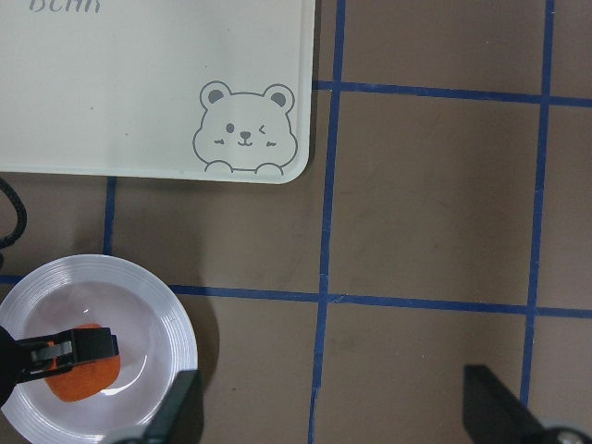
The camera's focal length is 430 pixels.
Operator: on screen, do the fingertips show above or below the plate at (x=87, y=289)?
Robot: Below.
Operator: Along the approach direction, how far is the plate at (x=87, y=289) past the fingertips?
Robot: 0.30 m.
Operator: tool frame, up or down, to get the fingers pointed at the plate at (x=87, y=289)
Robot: Down.
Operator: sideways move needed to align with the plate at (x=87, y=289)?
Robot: 0.24 m to the left.
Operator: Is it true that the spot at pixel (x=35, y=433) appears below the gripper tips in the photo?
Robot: Yes.
